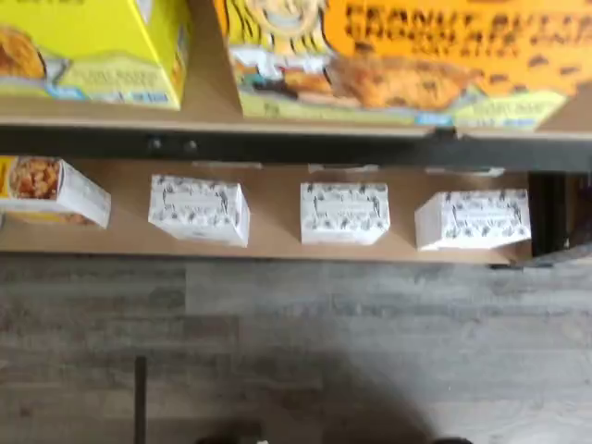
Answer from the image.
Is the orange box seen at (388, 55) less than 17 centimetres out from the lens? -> Nope
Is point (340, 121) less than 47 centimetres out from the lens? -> Yep
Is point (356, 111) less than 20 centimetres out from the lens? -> Nope
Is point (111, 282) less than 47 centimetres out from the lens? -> Nope
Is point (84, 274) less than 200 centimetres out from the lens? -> Yep
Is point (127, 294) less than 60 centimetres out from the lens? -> Nope
